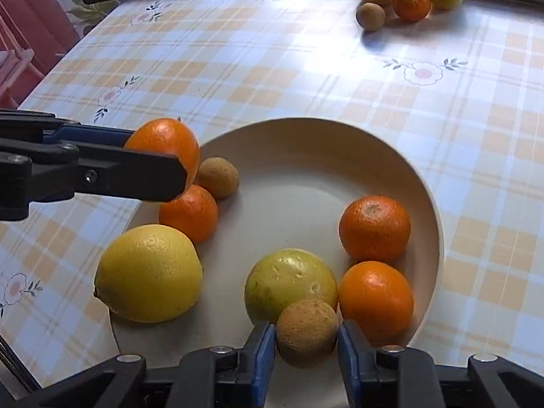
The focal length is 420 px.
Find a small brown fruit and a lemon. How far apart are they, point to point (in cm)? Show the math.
Small brown fruit: at (307, 324), depth ≈ 13.0 cm
Lemon: at (150, 271), depth ≈ 21.0 cm
Difference across the image ≈ 8.1 cm
Depth difference = 21.0 − 13.0 = 8.0 cm
Total distance = √(difference across the image² + depth difference²) = √(8.1² + 8.0²) = 11.4 cm
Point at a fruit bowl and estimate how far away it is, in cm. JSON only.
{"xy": [301, 168], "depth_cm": 27.9}
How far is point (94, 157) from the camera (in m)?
0.137
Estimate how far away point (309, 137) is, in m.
0.274
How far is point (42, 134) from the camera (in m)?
0.168
